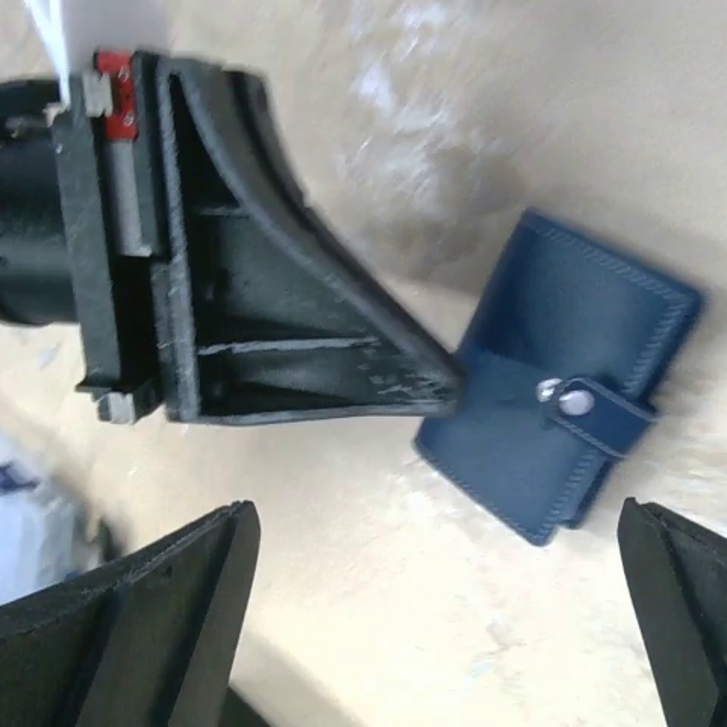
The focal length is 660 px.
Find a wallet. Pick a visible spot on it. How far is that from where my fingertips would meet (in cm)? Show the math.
Where the fingertips would meet: at (437, 533), depth ≈ 14.6 cm
Wallet: at (585, 317), depth ≈ 23.0 cm
Ahead = object depth - fingertip depth = 23.0 - 14.6 = 8.4 cm
Right of the fingertips ≈ 5.1 cm
Down from the fingertips ≈ -5.5 cm
Distance = sqrt(ahead^2 + right^2 + down^2) = sqrt(8.4^2 + 5.1^2 + (-5.5)^2) = 11.3 cm
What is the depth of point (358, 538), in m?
0.32
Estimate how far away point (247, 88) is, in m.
0.19
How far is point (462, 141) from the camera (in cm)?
27.3
